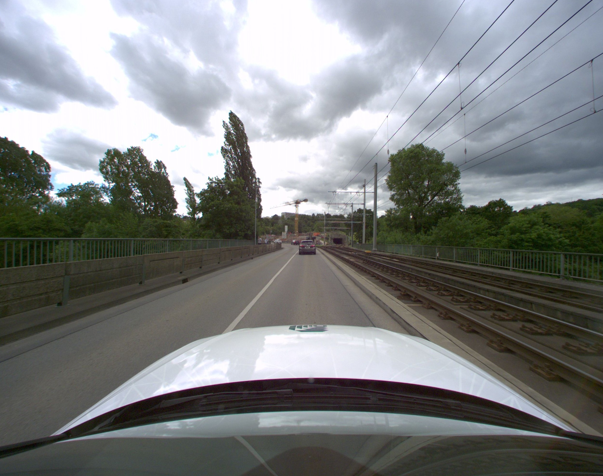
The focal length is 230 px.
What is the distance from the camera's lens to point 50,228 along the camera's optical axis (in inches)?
1468

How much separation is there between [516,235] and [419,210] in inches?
870

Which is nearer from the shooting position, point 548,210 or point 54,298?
point 54,298

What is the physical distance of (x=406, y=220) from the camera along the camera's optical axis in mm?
56840

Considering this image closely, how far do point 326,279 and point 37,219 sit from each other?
164 feet

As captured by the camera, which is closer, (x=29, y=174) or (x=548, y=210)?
(x=548, y=210)

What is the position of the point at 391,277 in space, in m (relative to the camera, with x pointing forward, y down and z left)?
(9.68, 1.63, -3.74)

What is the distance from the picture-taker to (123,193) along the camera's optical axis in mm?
44169

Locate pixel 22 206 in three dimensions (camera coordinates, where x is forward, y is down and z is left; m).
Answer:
(41.57, -5.42, 49.00)

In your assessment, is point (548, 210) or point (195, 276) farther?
point (548, 210)

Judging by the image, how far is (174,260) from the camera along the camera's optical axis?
8264mm

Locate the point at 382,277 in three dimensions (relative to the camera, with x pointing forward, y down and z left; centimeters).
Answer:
(864, 145, -303)

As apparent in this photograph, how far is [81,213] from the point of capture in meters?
43.2

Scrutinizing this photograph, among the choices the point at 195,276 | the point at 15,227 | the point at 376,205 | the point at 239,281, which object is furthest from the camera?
the point at 15,227

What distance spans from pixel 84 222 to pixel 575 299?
6056 cm

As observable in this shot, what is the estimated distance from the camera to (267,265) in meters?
13.8

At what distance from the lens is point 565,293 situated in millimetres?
6631

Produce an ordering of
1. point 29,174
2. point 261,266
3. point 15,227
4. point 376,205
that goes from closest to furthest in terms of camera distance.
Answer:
point 261,266, point 376,205, point 15,227, point 29,174

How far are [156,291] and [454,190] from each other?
63393mm

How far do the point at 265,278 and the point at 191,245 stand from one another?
7869 mm

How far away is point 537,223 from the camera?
34.1m

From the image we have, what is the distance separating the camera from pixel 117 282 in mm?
5818

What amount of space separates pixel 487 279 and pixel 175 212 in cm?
6392
